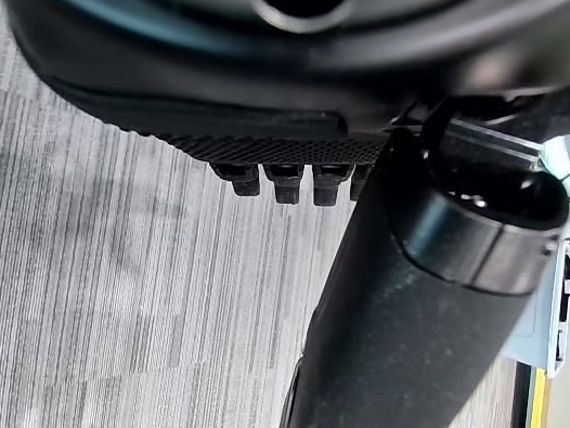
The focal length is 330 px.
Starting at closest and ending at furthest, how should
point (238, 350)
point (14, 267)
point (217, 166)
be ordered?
point (217, 166) < point (14, 267) < point (238, 350)

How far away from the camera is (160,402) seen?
650 millimetres

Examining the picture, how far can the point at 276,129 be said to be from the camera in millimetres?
66

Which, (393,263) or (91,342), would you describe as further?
(91,342)

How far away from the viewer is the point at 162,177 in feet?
2.047

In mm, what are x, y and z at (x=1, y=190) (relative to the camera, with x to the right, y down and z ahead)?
(-388, -33, 491)

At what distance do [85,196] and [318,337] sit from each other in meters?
0.572

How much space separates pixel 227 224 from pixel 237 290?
153 mm

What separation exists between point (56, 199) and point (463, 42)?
1.997 feet

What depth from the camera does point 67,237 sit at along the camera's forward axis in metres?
0.541

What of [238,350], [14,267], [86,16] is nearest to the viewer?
[86,16]

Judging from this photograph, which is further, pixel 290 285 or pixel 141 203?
pixel 290 285

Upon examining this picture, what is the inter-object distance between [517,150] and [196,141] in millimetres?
73

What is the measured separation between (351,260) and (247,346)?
0.769 meters

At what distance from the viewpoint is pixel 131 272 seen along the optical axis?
60.3 centimetres

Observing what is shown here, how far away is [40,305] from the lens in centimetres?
52.5

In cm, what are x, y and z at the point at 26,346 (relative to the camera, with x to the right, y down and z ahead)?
(-37.7, 19.4, 51.7)

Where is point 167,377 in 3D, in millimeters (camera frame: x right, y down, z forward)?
(-223, 314, 656)

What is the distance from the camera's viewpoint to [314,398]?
0.082 m

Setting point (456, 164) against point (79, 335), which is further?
point (79, 335)

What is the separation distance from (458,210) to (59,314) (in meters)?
0.632

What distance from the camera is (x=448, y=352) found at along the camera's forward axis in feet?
0.212

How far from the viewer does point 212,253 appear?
702 millimetres
